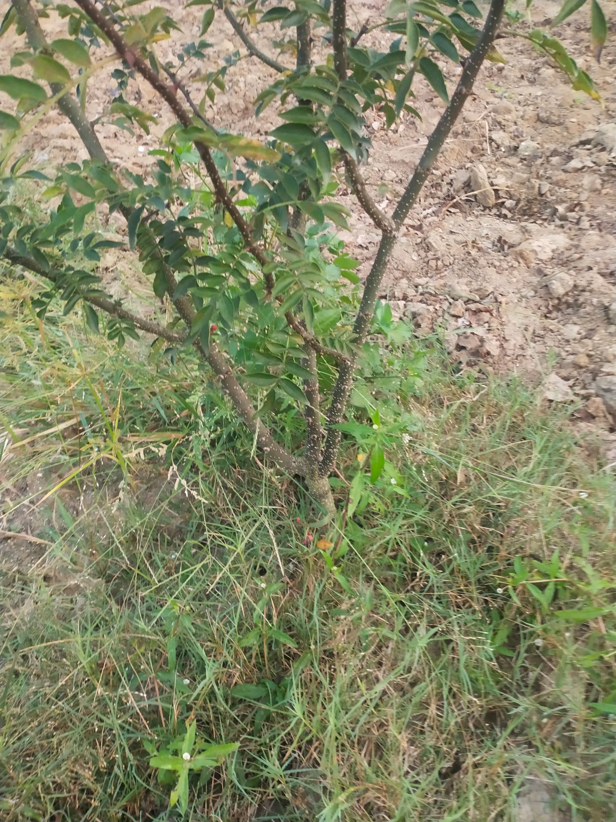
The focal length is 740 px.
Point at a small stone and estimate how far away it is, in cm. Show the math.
Location: (539, 248)
Edges: (512, 255), (568, 240)
Size in the image = sqrt((568 - 512)^2 + (255 - 240)^2) = 58 px
Physical size: about 11.9 cm
Depth = focal length * physical size / size in the image = 740 * 11.9 / 58 = 151.8 cm
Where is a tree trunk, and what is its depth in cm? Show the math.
Location: (321, 493)
Edges: (311, 472), (333, 518)
Size in the image = sqrt((333 - 311)^2 + (518 - 472)^2) = 51 px
Physical size: about 8.0 cm
Depth = focal length * physical size / size in the image = 740 * 8.0 / 51 = 116.1 cm
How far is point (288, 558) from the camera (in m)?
1.171
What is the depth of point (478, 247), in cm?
156.8
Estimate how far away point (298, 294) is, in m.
0.868
